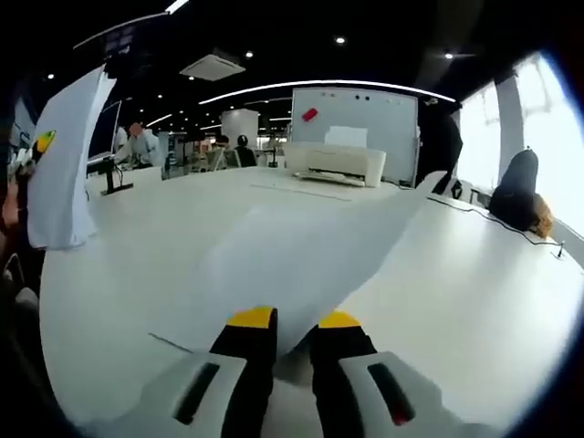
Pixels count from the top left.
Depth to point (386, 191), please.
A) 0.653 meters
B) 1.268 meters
A)
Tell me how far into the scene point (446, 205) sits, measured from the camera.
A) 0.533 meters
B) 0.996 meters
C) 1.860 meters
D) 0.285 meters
A)
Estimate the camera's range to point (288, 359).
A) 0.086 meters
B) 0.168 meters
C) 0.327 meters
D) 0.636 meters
A)
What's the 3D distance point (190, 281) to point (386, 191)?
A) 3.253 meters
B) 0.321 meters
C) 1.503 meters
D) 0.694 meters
D)
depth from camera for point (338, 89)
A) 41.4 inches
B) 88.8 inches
A)
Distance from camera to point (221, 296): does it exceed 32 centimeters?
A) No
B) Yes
A)
